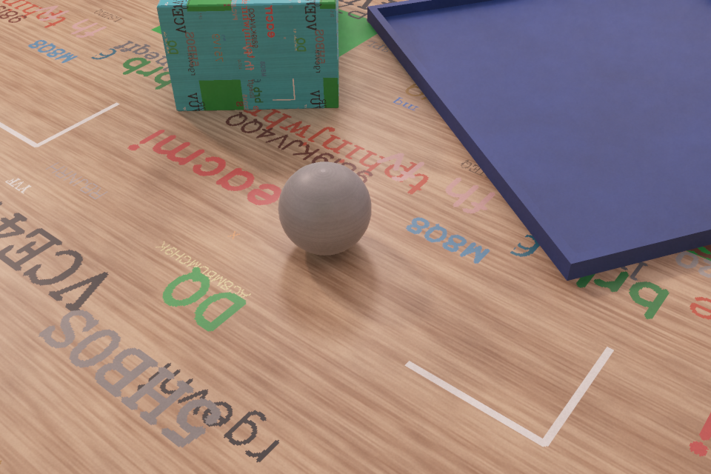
For the surface at column 709, row 33 versus the surface at column 509, row 336, closer to the camera is the surface at column 509, row 336.
The distance from the camera to the ball located at column 324, row 208 is 12.8in.
Of the two, the surface at column 647, row 18 and the surface at column 670, row 226, the farther is the surface at column 647, row 18.
Of the surface at column 424, row 317 and the surface at column 160, row 54, the one nearer the lens is the surface at column 424, row 317.
